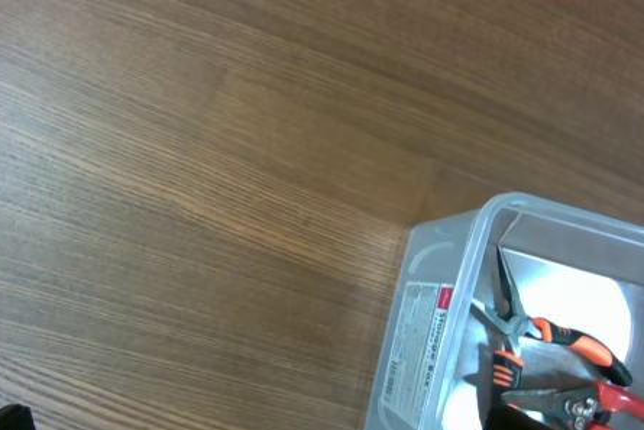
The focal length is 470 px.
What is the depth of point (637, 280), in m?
0.365
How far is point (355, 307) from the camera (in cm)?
32.7
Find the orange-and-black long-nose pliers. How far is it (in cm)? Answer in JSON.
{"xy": [514, 323], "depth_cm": 33.1}
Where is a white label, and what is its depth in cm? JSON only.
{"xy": [421, 317], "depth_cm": 27.4}
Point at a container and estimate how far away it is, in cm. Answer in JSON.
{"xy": [636, 281], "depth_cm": 36.5}
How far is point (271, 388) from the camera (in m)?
0.318
